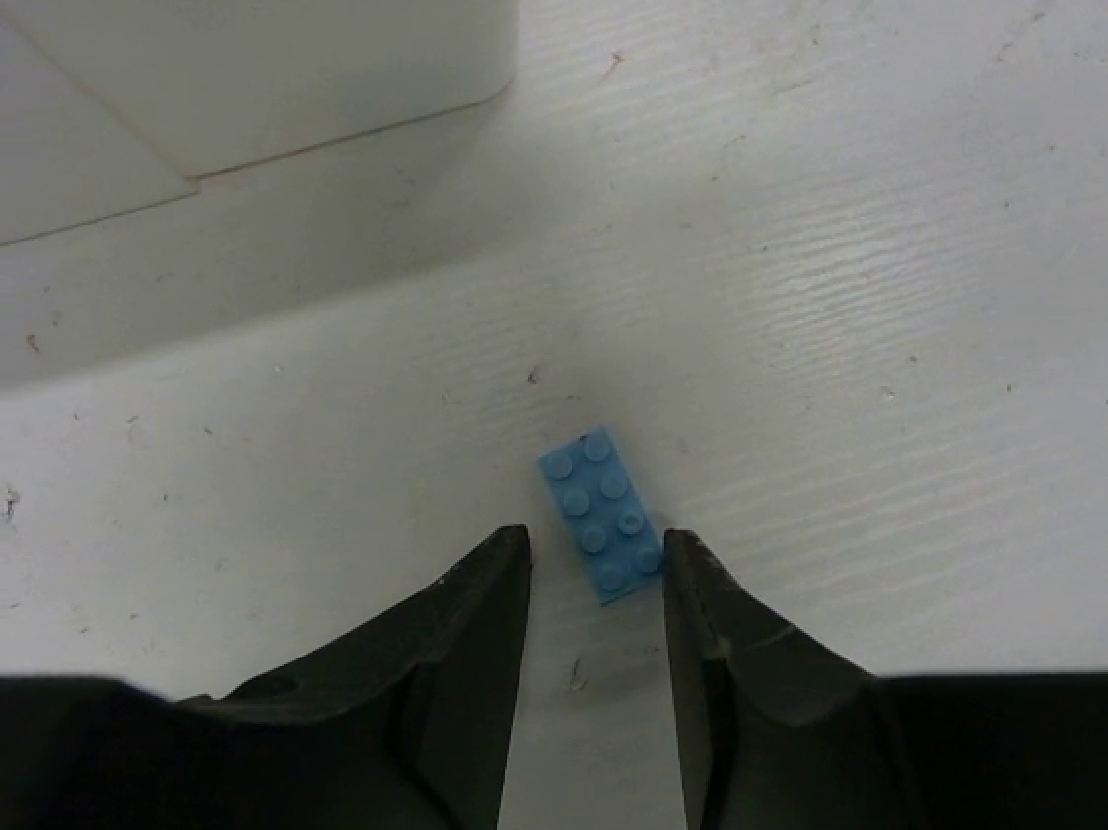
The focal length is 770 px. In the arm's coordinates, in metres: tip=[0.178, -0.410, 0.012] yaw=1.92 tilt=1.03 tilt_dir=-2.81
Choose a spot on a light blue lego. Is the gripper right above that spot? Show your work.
Light blue lego: pixel (604, 519)
Going straight down, the gripper lands at: (605, 541)
Offset right in the image ≈ -0.001 m
Offset up in the image ≈ 0.004 m
Image right, in the arm's axes = (cos(yaw), sin(yaw)) = (cos(1.92), sin(1.92)) = (-0.342, 0.940)
Image up, in the arm's axes = (-sin(yaw), cos(yaw)) = (-0.940, -0.342)
Move = offset right · image right + offset up · image up = -0.001 · (-0.342, 0.940) + 0.004 · (-0.940, -0.342) = (-0.003, -0.002) m
Target = tip + move = (0.178, -0.410) + (-0.003, -0.002) = (0.175, -0.412) m
Length of the move = √((-0.003)² + (-0.002)²) = 0.004 m
Lined up (within 0.02 m)? 0.004 < 0.02, so yes
